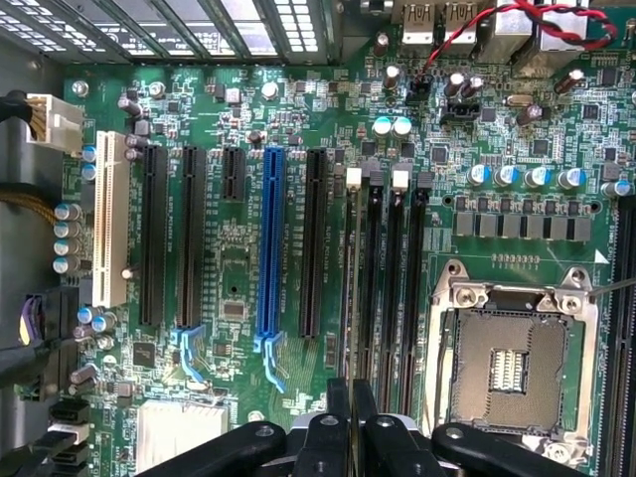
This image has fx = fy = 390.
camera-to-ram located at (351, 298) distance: 19.1 centimeters.
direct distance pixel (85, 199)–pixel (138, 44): 8.2 centimeters.
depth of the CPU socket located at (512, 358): 18.5 centimeters.
